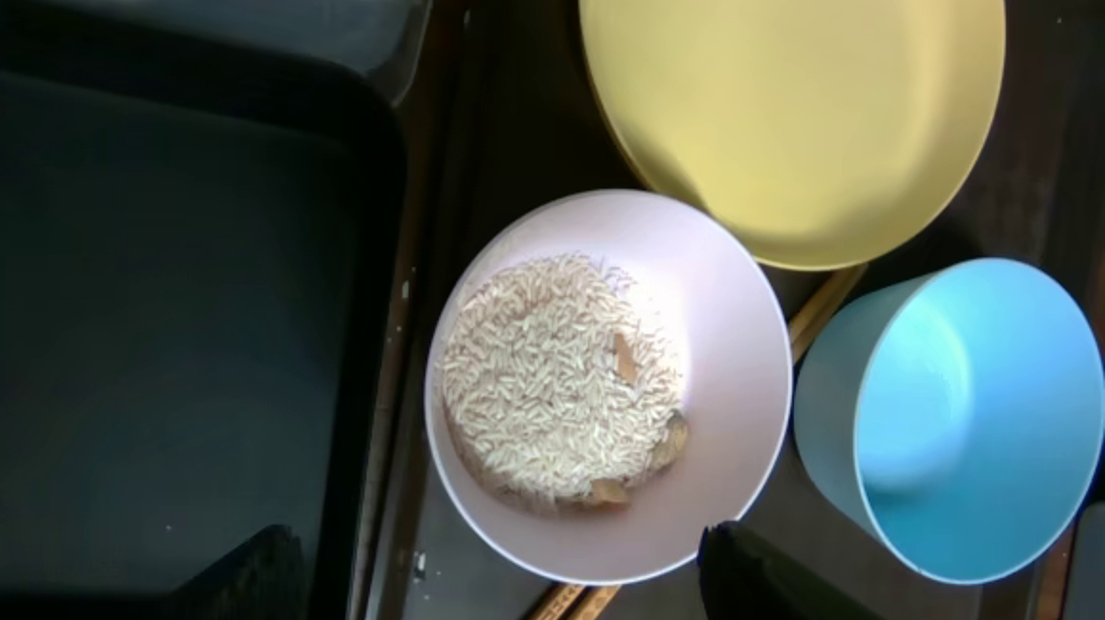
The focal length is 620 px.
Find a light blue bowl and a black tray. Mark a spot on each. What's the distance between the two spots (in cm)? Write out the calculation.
Light blue bowl: pixel (949, 411), depth ~ 27.7 cm
Black tray: pixel (144, 176), depth ~ 19.4 cm
Difference across the image ~ 32.6 cm
Depth difference = 27.7 - 19.4 = 8.3 cm
Straight-line distance = sqrt(difference across the image**2 + depth difference**2) = sqrt(32.6**2 + 8.3**2) = 33.6 cm
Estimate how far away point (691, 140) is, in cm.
23.9
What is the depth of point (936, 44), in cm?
25.9
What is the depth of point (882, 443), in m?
0.270
